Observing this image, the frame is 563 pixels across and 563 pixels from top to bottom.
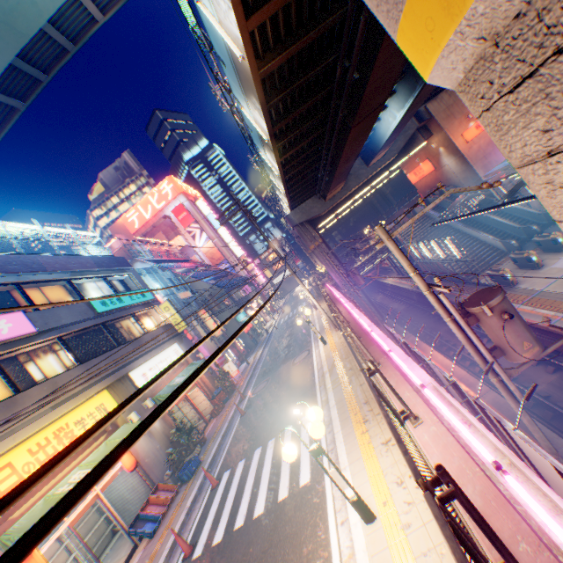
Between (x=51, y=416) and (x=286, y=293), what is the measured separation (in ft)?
229

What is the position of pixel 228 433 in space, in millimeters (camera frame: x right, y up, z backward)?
(-2700, -7698, -14281)

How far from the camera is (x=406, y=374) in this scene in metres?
7.57

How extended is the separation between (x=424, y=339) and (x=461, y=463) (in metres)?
22.8

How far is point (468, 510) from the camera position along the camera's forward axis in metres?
2.30

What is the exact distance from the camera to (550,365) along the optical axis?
1380cm

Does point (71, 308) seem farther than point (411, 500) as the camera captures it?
Yes

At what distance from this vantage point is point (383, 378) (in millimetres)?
4777

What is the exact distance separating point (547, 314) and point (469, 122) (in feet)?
70.7

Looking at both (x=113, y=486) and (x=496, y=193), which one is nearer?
(x=113, y=486)

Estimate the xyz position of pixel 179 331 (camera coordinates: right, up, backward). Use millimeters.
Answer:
(-7467, -3653, -20688)

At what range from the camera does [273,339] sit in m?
29.8

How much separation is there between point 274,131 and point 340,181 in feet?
48.0

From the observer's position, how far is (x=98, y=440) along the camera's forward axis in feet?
36.7

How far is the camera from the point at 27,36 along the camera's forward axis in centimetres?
1520

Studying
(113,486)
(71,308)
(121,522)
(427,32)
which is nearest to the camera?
(427,32)

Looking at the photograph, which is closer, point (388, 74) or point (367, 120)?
point (388, 74)

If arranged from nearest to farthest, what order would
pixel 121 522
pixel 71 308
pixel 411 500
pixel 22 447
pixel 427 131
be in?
pixel 411 500, pixel 22 447, pixel 121 522, pixel 71 308, pixel 427 131

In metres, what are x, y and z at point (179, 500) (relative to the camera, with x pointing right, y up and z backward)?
(-3.96, -8.48, -10.88)

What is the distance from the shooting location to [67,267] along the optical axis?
50.4ft

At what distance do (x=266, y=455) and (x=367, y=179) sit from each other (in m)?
27.6

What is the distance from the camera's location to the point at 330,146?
672 inches

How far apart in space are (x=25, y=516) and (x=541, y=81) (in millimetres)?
12902
